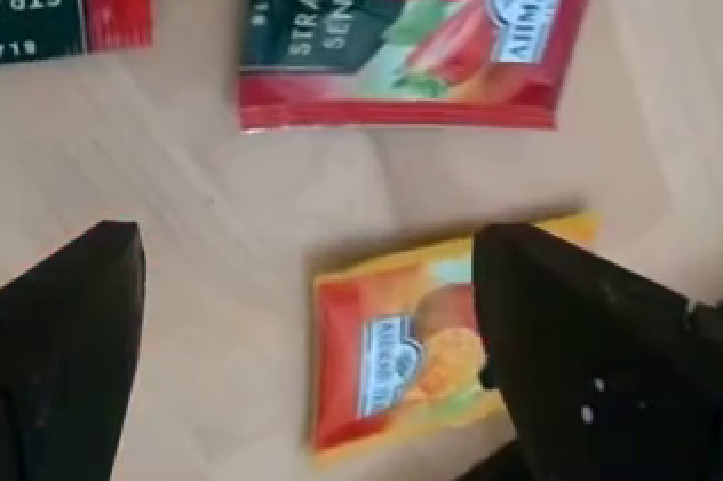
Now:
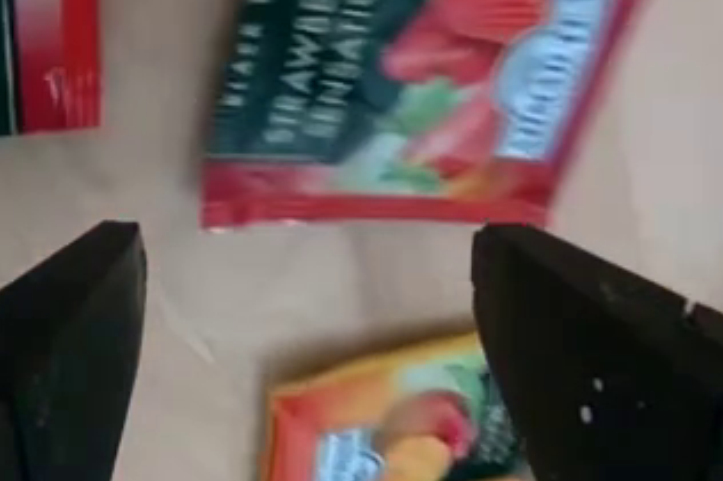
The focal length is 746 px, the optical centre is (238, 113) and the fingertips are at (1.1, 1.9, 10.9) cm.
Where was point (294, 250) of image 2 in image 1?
[323, 149]
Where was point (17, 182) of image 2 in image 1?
[90, 92]
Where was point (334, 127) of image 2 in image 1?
[346, 39]
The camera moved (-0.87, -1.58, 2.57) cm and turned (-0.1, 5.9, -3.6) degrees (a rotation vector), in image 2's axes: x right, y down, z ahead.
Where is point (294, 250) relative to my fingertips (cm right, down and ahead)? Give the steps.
Same point in image 1: (323, 149)
Lens distortion: small
Corrected for the turn = (323, 149) rotated by (0.1, -5.9, 3.6) degrees = (243, 150)
Disparity in y = 150 - 250 = -100 px
Pixels from centre = 150 - 113 = 37 px
Depth = (focal length · move down - pixels from centre · move ahead) / disparity = (746 · (-1.58) - 37 · 2.57) / (-100) = (-1178.68 - 95.09) / (-100) = -1273.77 / (-100) = 12.7 cm
Right of the camera = (x - centre x) · depth / focal length = (294 - 238) · 12.7 / 746 = 1.0 cm
Down from the camera = (y - centre y) · depth / focal length = (250 - 113) · 12.7 / 746 = 2.3 cm
Offset = (right, down, depth) - fingertips = (1.0, 2.3, 12.7) - (1.1, 1.9, 10.9) = (-0.1, 0.4, 1.8) cm
Between the fingers? no
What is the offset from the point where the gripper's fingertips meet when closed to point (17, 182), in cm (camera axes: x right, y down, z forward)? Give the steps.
Same point in image 1: (90, 92)
Lens distortion: small
Corrected for the turn = (90, 92) rotated by (0.1, -5.9, 3.6) degrees = (10, 78)
Disparity in y = 78 - 182 = -104 px
Pixels from centre = 78 - 113 = -35 px
Depth = (focal length · move down - pixels from centre · move ahead) / disparity = (746 · (-1.58) - (-35) · 2.57) / (-104) = (-1178.68 - (-89.95)) / (-104) = -1088.73 / (-104) = 10.5 cm
Right of the camera = (x - centre x) · depth / focal length = (17 - 238) · 10.5 / 746 = -3.1 cm
Down from the camera = (y - centre y) · depth / focal length = (182 - 113) · 10.5 / 746 = 1.0 cm
Offset = (right, down, depth) - fingertips = (-3.1, 1.0, 10.5) - (1.1, 1.9, 10.9) = (-4.2, -0.9, -0.4) cm
Between the fingers? maybe
